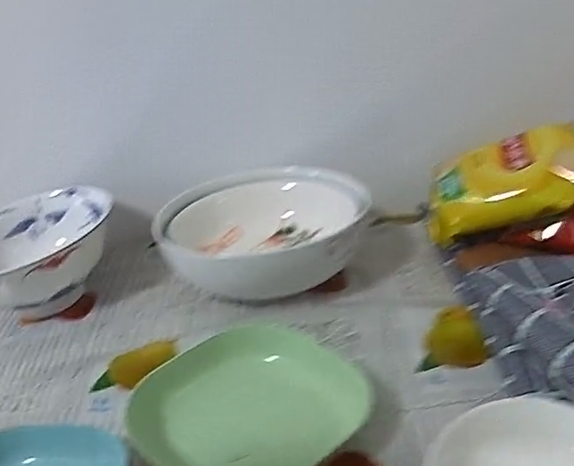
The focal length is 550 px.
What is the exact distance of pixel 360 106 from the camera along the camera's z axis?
0.579m

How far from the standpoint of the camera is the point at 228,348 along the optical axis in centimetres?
40.3

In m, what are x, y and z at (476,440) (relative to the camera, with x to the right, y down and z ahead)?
(0.102, 0.106, 0.264)

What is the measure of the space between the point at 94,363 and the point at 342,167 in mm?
336

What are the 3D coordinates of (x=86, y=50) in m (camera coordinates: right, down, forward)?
(-0.206, -0.204, 0.539)

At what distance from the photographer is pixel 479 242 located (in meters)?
0.524

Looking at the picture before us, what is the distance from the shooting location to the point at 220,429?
0.352 m

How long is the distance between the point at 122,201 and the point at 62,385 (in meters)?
0.258

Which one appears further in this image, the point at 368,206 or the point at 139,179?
the point at 139,179

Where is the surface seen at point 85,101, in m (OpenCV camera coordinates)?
(-0.214, -0.153, 0.562)

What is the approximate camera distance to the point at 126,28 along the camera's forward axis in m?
0.533

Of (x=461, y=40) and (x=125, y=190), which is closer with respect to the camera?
(x=461, y=40)

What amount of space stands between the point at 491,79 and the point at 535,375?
0.360m

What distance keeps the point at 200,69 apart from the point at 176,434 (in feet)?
1.223

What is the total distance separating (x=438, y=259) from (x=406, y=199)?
4.63 inches

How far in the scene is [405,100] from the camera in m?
0.577

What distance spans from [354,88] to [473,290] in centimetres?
26.1

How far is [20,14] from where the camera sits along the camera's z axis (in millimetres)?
514

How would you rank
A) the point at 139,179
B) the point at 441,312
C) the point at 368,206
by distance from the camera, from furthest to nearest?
the point at 139,179, the point at 368,206, the point at 441,312

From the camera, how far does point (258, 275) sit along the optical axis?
44.1 centimetres

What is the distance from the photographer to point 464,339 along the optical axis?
1.341ft

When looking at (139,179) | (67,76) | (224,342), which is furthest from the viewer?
(139,179)

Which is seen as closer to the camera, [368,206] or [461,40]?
[368,206]
